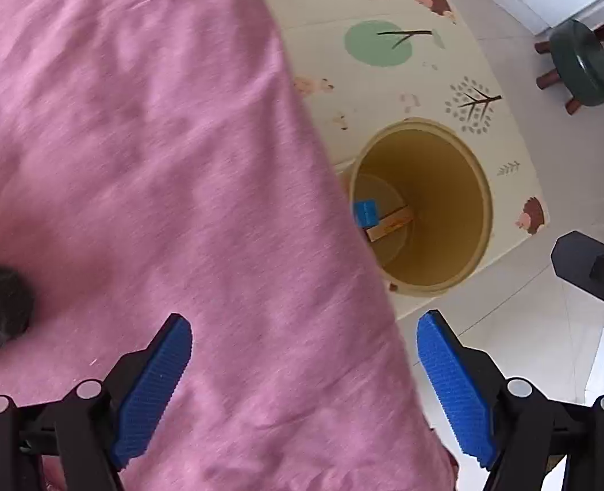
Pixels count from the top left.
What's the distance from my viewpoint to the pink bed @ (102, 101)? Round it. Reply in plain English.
Seen from the camera, the pink bed @ (102, 101) lies at a depth of 20 centimeters.

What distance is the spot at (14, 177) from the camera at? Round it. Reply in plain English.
Relative to the camera, the spot at (14, 177) sits at a depth of 18 centimeters.

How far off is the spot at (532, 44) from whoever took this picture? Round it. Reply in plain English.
The spot at (532, 44) appears at a camera distance of 101 centimeters.

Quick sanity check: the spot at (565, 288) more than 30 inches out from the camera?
Yes

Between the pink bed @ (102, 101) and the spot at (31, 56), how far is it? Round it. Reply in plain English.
A straight line from the spot at (31, 56) to the pink bed @ (102, 101) would be 9 centimeters long.

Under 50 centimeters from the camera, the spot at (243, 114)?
Yes

